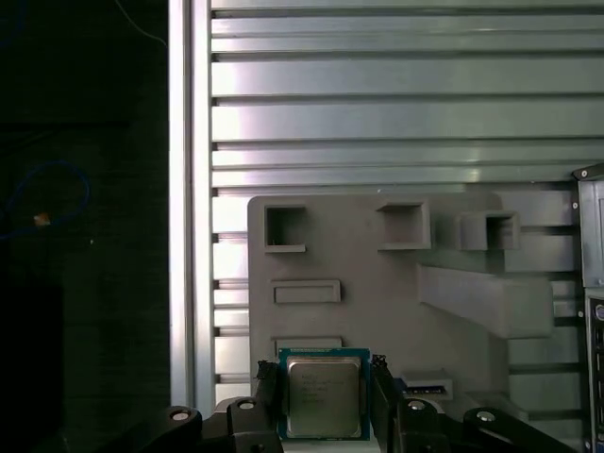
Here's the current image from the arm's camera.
please estimate depth for the grey plate at 368,284
Answer: approximately 31.4 centimeters
Looking at this photo, what's the depth of the cpu at 323,401?
Answer: approximately 14.2 centimeters
Measured from the camera, is the ribbed worktop at 377,113 farther than the point at 497,285? True or false?
Answer: true
What's the distance to the point at 50,16 from the camera position?
Answer: approximately 120.6 centimeters
Can you estimate how far the ribbed worktop at 377,113 is from the grey plate at 368,284?
Answer: approximately 14.9 centimeters
distance from camera to the point at 320,34?
Answer: approximately 33.0 centimeters
